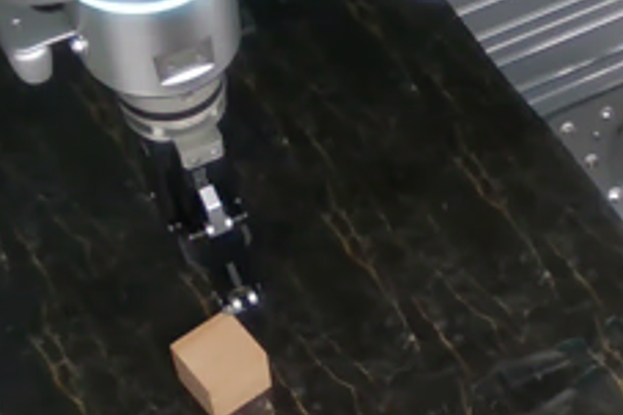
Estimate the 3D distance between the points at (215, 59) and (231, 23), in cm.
2.3
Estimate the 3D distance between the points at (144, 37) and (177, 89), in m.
0.046
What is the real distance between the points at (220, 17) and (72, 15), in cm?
8.2
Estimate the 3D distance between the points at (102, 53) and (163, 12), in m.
0.050
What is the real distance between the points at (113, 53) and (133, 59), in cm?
1.1
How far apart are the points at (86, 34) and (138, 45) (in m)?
0.032
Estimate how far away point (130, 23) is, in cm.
69.3
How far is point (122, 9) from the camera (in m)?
0.692
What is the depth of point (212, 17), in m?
0.715
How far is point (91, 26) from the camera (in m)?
0.701
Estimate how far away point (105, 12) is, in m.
0.697
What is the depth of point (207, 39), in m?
0.722
